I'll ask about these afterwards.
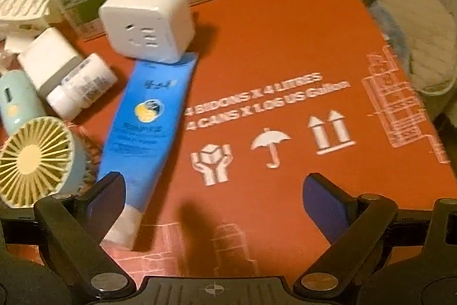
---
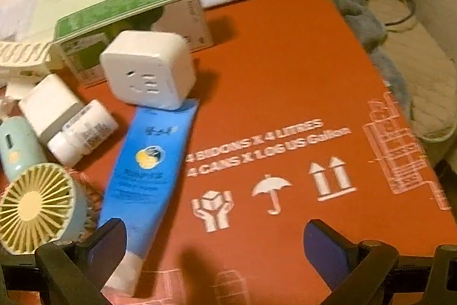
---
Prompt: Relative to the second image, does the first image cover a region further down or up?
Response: down

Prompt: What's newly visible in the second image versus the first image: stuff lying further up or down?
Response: up

